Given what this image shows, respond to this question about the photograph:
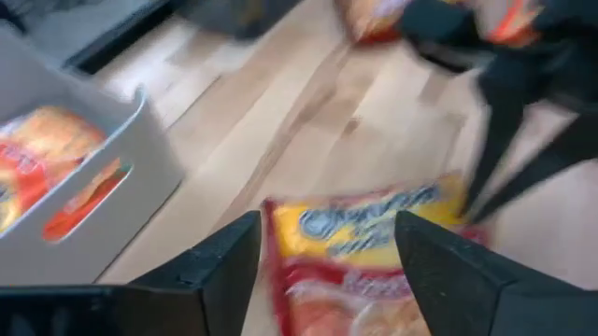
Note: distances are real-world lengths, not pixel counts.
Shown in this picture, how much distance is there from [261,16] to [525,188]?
29.6 centimetres

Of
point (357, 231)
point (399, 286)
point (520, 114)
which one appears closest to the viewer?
point (520, 114)

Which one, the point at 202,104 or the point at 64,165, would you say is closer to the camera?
the point at 64,165

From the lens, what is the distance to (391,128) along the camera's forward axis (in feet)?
0.848

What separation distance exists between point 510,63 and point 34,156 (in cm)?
30.9

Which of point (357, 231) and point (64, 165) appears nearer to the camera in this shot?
point (357, 231)

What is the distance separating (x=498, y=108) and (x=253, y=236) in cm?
14.1

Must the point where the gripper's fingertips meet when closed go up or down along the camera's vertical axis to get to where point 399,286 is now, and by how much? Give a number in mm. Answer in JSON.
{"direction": "down", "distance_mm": 45}

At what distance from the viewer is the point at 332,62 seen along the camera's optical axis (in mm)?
310

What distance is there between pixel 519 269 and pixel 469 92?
254mm

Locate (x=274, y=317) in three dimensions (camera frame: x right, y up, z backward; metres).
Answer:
(-0.017, -0.089, -0.183)

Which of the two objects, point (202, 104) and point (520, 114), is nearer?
point (520, 114)

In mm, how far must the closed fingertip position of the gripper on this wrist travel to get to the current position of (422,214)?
106

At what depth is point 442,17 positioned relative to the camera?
16.5 cm

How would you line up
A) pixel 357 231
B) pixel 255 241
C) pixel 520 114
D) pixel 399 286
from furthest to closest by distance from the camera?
pixel 357 231, pixel 399 286, pixel 520 114, pixel 255 241

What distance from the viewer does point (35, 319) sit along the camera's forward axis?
0.036 meters

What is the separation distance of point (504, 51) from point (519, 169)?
0.200 ft

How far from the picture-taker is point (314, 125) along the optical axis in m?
0.265

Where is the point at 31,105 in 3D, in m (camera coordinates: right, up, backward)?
(-0.249, 0.060, -0.276)

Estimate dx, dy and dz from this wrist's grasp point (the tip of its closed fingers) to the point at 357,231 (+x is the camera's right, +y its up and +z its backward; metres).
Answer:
(0.025, -0.019, -0.079)

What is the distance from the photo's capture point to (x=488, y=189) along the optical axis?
166 mm

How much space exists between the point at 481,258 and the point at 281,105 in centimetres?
23.5

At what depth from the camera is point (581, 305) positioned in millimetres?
43

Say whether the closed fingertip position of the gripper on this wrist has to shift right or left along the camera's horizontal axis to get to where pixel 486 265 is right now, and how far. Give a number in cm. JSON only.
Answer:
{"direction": "right", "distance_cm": 3.0}

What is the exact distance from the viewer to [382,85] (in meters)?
0.287

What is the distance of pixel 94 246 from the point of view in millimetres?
190

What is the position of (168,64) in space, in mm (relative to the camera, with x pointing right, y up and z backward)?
(-143, 114, -324)
